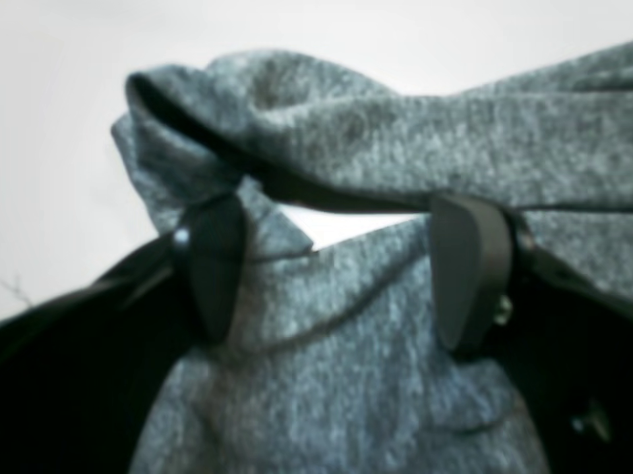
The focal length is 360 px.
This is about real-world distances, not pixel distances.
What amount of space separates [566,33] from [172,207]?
15.5cm

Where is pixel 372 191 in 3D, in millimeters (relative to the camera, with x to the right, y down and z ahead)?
(18, -14, 113)

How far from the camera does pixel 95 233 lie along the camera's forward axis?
0.159m

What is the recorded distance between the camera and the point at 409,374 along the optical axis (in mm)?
97

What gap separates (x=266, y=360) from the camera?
106 millimetres

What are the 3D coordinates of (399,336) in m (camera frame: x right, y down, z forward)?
(0.024, 0.028, 0.101)

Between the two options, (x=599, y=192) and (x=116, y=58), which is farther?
(x=116, y=58)

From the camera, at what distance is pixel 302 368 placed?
10.4cm

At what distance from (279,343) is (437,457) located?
0.170 ft

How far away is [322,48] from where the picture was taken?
0.506ft

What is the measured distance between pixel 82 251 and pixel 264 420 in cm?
11.1

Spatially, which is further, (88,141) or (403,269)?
(88,141)

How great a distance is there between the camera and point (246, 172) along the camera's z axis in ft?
0.410

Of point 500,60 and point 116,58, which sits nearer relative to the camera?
point 500,60

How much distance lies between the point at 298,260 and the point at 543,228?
2.95 inches

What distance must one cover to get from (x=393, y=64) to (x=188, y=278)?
11.5cm

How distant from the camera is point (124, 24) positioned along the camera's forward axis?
19.8 cm

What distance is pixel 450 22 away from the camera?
0.141 m

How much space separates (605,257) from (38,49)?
0.288m

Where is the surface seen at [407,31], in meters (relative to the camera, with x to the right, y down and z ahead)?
(0.037, -0.085, 0.146)

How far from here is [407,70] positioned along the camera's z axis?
14.0cm
